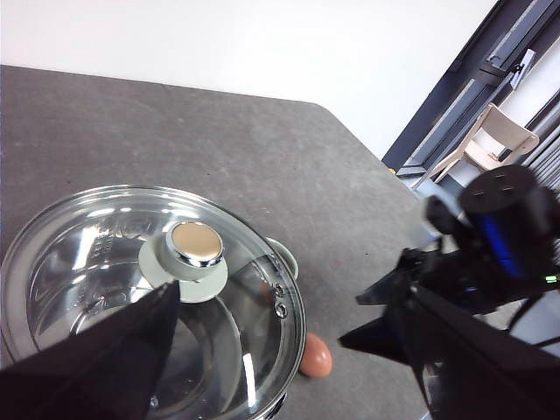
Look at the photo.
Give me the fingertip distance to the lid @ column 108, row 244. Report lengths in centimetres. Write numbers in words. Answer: Thirty centimetres.
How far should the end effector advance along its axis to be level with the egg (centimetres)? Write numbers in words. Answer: Twenty-seven centimetres.
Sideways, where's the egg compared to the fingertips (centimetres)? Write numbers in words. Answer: Four centimetres right.
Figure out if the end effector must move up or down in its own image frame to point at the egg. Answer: Down.
